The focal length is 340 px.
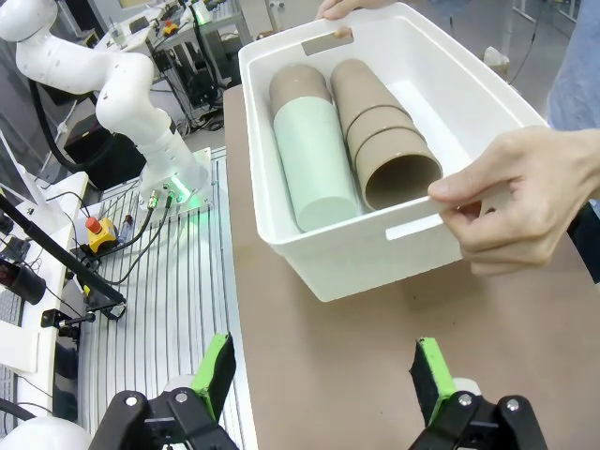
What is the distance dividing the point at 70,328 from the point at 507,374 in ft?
3.149

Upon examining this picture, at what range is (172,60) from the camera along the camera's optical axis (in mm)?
2000

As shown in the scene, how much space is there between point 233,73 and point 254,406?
8.772ft

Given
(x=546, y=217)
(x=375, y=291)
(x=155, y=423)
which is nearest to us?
(x=155, y=423)

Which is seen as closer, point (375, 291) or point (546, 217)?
point (546, 217)

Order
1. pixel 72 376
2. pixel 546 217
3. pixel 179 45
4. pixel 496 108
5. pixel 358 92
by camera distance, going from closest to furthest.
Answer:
pixel 546 217, pixel 496 108, pixel 358 92, pixel 72 376, pixel 179 45

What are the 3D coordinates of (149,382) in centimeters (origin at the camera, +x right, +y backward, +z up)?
(-33.2, -64.1, -32.0)

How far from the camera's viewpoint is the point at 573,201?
0.546 feet

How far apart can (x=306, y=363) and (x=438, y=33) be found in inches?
19.18

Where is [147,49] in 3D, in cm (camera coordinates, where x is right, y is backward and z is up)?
(-101.9, -183.7, 125.2)

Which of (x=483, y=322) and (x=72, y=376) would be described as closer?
(x=483, y=322)

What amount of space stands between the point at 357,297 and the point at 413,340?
4.31 inches

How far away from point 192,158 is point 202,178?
6.2 cm

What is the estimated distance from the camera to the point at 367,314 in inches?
19.20

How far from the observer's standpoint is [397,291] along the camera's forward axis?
497 mm

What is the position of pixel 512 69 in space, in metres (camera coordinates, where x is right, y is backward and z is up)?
(1.757, -2.142, 1.381)

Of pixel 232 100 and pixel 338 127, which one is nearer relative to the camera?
pixel 338 127

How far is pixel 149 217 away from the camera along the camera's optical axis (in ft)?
2.707

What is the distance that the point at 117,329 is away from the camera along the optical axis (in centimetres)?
72.6

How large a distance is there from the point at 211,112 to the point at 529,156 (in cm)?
246.0

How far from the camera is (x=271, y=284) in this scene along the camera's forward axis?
55.1 centimetres

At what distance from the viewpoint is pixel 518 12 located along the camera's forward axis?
9.099 feet

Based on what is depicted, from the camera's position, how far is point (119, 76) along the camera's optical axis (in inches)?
23.10
